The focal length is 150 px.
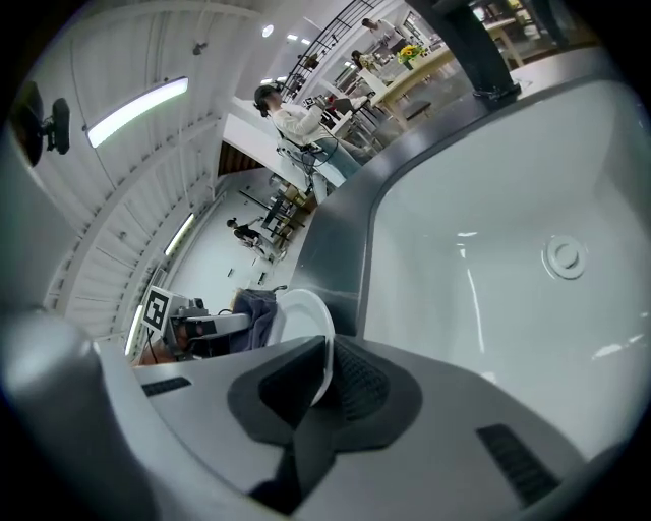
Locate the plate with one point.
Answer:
[305,317]

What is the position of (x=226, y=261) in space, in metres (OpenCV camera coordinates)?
(-3.170, -0.007, 4.247)

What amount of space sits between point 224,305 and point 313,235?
199.29 inches

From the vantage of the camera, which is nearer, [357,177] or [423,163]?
[423,163]

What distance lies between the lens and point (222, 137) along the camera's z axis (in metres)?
2.37

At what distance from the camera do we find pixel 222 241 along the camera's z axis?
4230mm

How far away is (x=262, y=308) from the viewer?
21.3cm

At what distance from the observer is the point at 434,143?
0.13 metres

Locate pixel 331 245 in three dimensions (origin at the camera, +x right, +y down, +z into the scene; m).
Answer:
(0.004, -0.023, 0.228)

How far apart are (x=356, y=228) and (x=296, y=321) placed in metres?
0.14

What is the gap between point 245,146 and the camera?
8.704 ft

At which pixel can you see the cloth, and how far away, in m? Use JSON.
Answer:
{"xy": [255, 310], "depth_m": 0.207}

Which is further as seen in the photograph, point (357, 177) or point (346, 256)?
point (357, 177)

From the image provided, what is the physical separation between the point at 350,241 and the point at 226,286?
201.86 inches

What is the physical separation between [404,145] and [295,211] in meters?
3.75

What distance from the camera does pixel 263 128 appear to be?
6.736 feet

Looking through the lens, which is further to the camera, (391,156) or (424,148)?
(391,156)

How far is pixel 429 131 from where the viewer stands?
0.15 metres

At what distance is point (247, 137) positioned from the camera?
2619 millimetres
